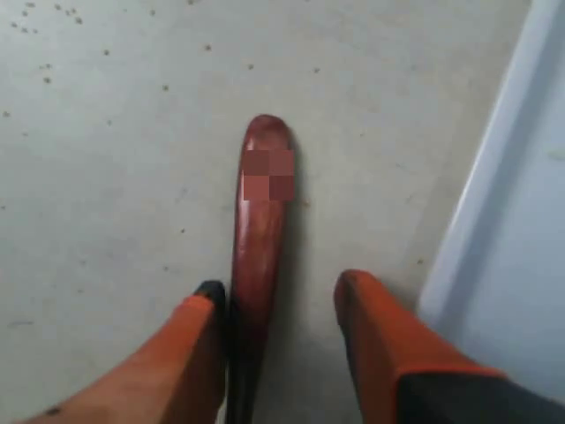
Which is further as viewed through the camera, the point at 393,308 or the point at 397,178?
the point at 397,178

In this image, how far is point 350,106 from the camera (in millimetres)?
125

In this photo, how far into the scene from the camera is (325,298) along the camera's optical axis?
0.126 metres

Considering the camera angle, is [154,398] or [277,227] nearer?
[154,398]

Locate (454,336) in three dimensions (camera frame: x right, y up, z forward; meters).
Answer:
(0.048, -0.040, 0.123)

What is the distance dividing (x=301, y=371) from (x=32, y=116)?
0.107 metres

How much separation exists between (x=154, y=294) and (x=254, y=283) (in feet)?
0.114

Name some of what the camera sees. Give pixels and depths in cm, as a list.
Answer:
- table (107, 132): 12.5 cm
- tray (499, 199): 12.0 cm
- spoon (262, 225): 11.0 cm

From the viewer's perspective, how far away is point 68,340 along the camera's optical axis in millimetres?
128

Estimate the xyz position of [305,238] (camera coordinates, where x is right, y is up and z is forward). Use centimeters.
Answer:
(0.7, -1.3, 12.6)

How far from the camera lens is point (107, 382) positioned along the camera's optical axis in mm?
72

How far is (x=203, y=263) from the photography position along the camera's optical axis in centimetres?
12.6

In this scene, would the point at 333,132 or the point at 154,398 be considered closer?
the point at 154,398

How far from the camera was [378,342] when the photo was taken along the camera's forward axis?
0.088 m

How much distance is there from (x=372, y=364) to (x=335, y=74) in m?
0.077

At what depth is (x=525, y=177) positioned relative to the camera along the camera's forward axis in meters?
0.123

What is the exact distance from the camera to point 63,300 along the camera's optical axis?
0.127m

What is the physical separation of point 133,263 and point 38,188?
35mm
